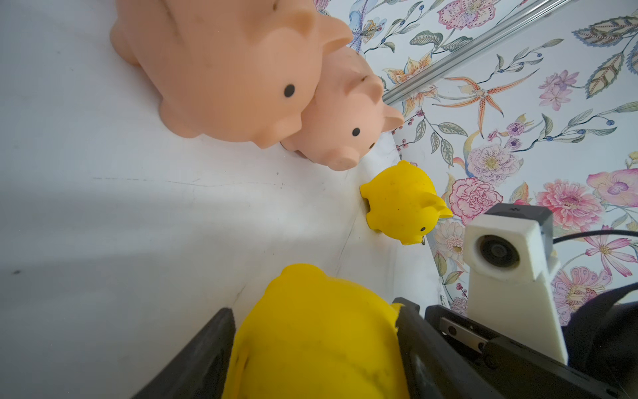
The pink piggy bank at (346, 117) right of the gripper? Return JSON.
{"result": true}
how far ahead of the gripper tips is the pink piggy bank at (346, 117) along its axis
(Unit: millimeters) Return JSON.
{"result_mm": 136}
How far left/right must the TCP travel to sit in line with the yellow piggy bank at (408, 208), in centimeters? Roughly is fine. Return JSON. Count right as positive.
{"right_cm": 13}
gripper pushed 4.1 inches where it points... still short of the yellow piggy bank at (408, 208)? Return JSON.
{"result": true}
